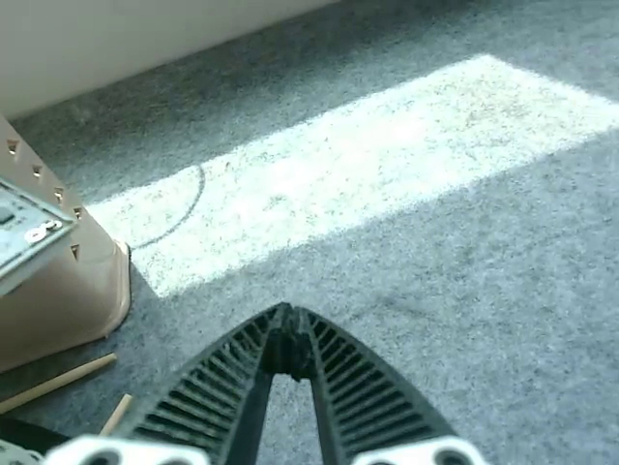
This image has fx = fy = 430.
Question: How far away from the viewer does point <247, 382> sit, in centimetres?
Answer: 9.2 centimeters.

Question: Measured from the camera, is point <498, 366> farther than point <530, 133>?
Answer: No.

Question: I'd like the distance from the camera to point <587, 109>. Use centimetres.
Answer: 28.1 centimeters.

Question: how far between point <473, 134> and point <530, 133>
Use centimetres.
Answer: 3.4 centimeters.

Question: Need depth of point <473, 134> from the camera. Use centimetres.
Answer: 28.5 centimeters.

Question: Guess how far point <44, 159> is from the lens. Use centimetres.
Answer: 35.0 centimeters.

Question: How far does the camera sit from point <367, 153>, in centimetres?
Answer: 29.1 centimeters.

